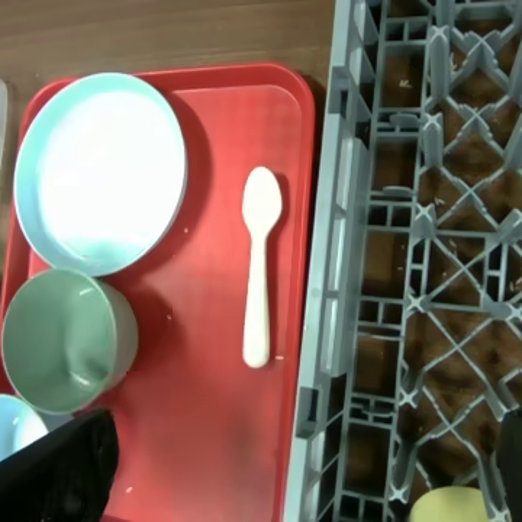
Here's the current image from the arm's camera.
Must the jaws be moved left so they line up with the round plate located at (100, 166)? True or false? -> true
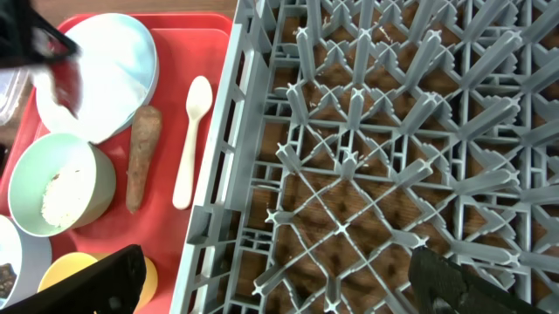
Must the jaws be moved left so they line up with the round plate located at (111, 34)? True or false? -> true
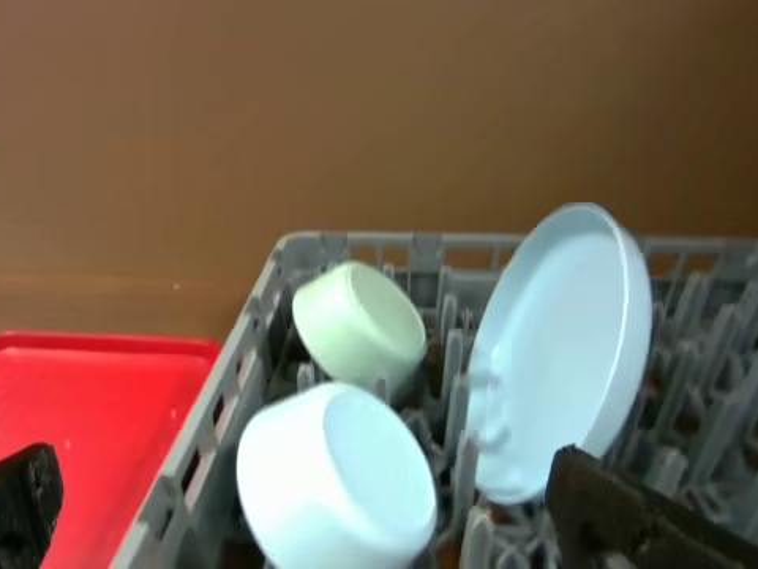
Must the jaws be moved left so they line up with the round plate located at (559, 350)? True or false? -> false
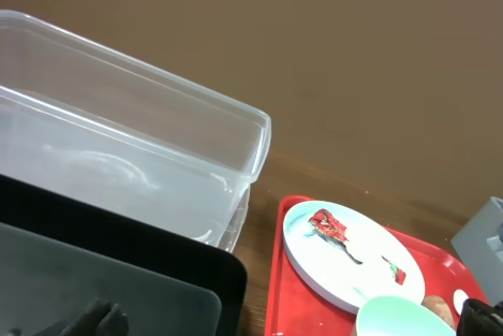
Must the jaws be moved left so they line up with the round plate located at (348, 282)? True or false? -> false
